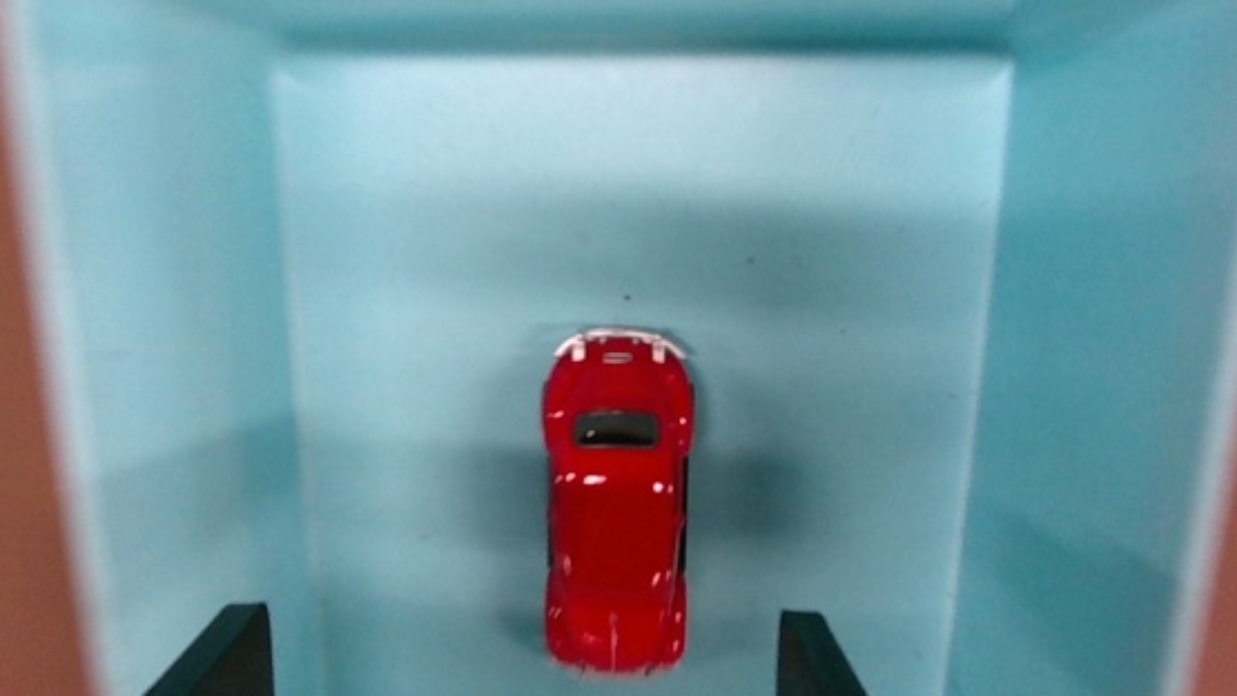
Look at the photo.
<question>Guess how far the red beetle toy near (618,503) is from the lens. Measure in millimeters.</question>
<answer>~247 millimeters</answer>
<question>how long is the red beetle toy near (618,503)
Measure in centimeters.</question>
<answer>~10.3 centimeters</answer>
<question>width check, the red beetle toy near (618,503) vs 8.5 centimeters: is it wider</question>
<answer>No</answer>
